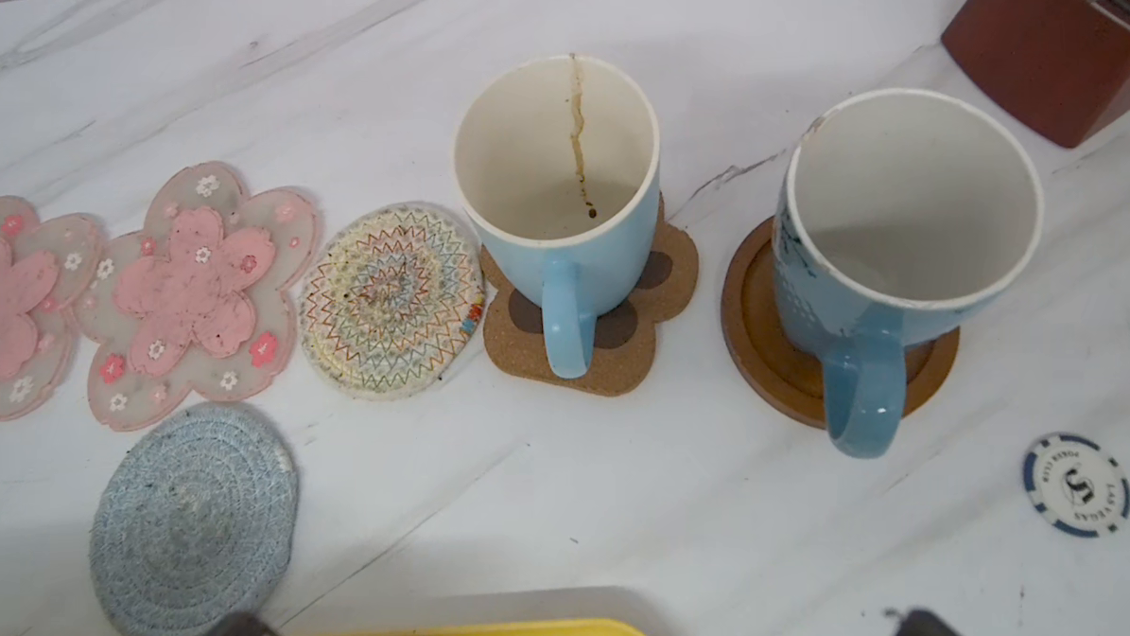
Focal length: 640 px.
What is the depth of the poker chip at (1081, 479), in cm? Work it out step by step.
Real size ≈ 3.9 cm
Opposite edges: (1048, 520), (1105, 450)
Size in pixels = √((1105 − 1048)² + (520 − 450)²) = 90 px
Depth = focal length × real size ÷ size in pixels = 640 × 3.9 ÷ 90 = 27.7 cm
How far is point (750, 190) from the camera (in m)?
0.35
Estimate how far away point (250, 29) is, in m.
0.45
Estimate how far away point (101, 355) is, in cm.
36.1
